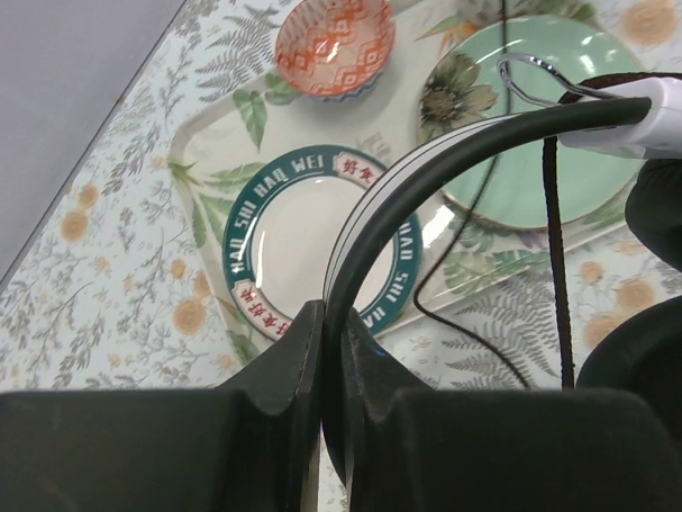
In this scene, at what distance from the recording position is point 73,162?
22.27 inches

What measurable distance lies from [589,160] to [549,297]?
12.4 centimetres

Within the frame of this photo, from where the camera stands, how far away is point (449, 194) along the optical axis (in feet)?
1.313

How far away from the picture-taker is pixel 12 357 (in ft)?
1.753

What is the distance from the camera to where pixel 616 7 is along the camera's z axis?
0.416 meters

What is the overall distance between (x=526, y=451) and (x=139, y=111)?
60.2 centimetres

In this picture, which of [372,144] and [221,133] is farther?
[221,133]

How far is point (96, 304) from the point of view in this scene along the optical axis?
0.514 m

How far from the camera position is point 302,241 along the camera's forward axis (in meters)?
0.445

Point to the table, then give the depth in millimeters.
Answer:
(120, 280), 510 millimeters

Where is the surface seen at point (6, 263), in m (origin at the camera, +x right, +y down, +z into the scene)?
(-0.432, 0.010, 0.556)

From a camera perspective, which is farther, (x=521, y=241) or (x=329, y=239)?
(x=329, y=239)

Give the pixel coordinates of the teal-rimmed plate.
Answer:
[242,252]

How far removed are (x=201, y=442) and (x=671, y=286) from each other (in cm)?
44.6

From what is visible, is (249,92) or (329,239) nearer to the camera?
(329,239)

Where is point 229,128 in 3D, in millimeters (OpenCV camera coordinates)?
(-126, -143, 496)

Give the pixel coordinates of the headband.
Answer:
[435, 168]

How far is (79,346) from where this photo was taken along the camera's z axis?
1.680ft

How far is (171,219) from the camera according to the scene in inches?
19.86

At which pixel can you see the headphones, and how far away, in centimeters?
[660,111], 11.5 centimeters

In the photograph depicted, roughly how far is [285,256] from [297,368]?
0.360 meters
